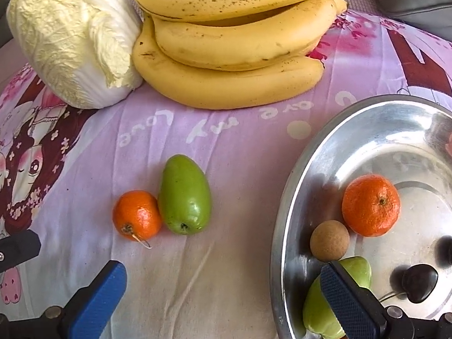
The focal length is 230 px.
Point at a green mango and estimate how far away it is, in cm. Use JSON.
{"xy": [184, 200], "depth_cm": 14.6}
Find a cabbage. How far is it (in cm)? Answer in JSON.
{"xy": [72, 27], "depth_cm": 10.9}
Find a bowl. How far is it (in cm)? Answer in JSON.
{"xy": [297, 192], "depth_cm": 13.0}
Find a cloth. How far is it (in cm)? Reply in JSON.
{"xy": [217, 287], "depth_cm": 15.2}
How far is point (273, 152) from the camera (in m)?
0.17
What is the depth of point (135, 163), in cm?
19.1
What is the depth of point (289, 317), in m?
0.11
